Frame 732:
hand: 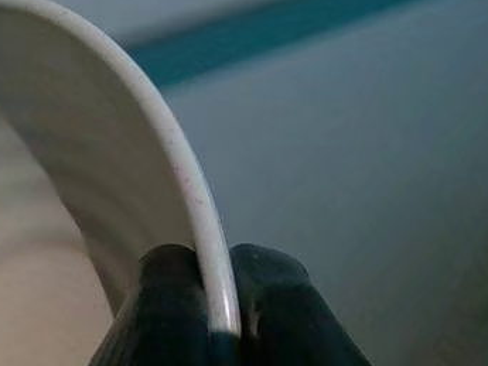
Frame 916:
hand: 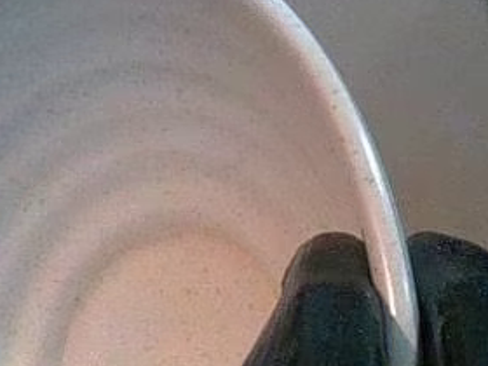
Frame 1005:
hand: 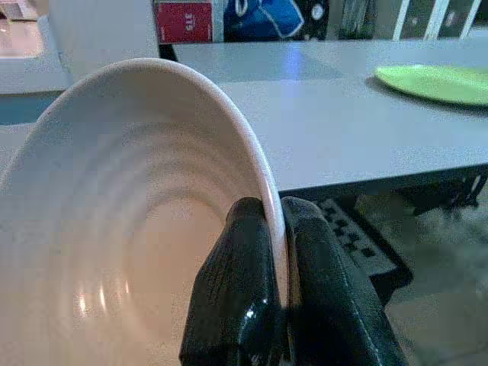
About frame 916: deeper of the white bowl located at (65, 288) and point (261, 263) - the white bowl located at (65, 288)
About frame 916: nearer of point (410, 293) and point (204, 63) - point (410, 293)
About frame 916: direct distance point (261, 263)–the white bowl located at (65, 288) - 2 in
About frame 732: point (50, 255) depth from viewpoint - 6 in
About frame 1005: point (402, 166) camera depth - 12 in
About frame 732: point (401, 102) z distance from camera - 14 in
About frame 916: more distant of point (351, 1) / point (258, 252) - point (351, 1)
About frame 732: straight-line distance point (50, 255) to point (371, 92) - 9 in
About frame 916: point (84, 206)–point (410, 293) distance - 4 in
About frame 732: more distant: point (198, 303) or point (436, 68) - point (436, 68)
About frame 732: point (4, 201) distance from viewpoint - 6 in
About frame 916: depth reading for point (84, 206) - 6 in
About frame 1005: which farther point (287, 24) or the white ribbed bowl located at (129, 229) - point (287, 24)
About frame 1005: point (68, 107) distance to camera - 5 in
